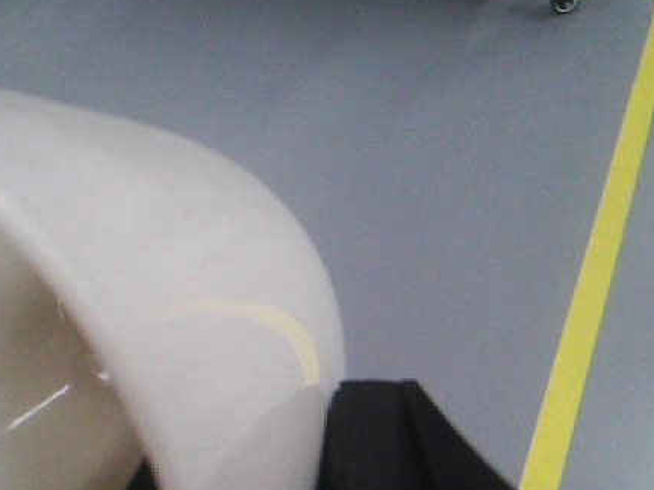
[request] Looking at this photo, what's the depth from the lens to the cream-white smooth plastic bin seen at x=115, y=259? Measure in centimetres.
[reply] Around 8.5 centimetres
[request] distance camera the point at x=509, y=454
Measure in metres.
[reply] Around 1.159 metres
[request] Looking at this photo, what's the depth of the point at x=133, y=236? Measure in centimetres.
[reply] Around 9.1 centimetres
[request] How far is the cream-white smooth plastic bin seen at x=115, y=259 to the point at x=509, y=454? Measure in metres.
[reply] Around 1.158 metres
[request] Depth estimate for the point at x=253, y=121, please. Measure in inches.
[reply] Around 67.0 inches
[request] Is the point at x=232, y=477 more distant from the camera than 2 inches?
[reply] Yes
